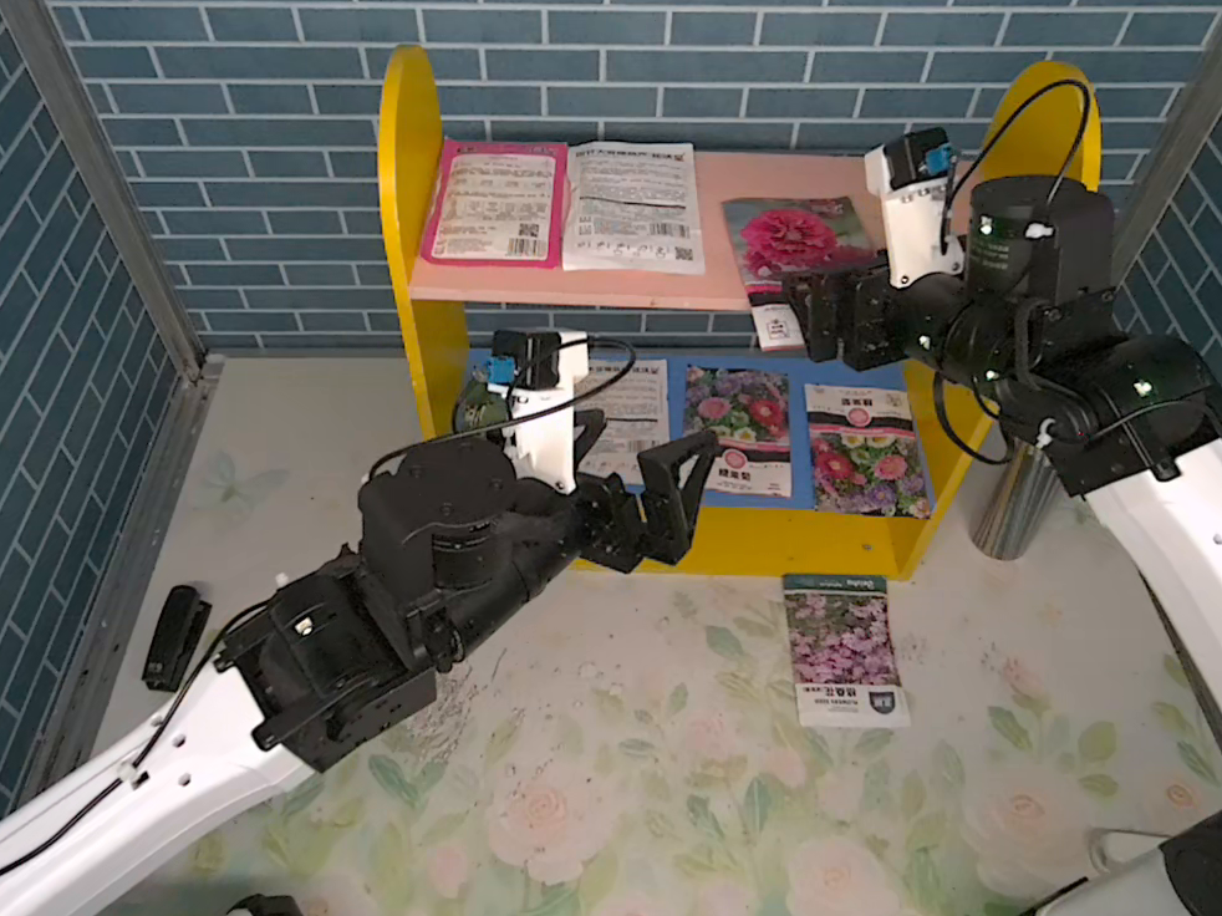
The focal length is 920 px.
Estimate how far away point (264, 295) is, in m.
1.193
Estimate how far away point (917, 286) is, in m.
0.581
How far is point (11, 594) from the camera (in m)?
0.897
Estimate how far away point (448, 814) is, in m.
0.853
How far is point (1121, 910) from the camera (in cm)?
57.0
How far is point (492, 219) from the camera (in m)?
0.757
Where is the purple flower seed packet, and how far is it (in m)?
(846, 670), 0.941 m
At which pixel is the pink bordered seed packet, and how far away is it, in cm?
(494, 205), 77.0 cm
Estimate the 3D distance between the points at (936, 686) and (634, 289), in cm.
53.9
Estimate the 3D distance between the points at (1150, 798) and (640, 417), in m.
0.608
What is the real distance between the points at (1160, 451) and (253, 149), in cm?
94.4
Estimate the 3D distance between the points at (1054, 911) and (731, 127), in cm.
78.6
